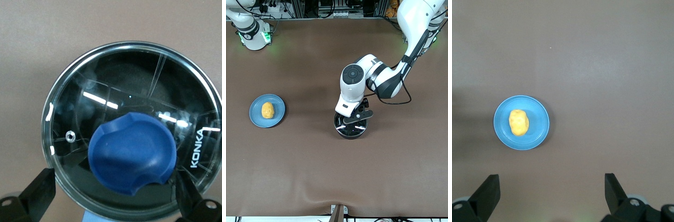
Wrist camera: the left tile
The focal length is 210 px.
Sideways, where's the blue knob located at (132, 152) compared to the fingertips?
Right: 13 millimetres
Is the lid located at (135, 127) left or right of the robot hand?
Right
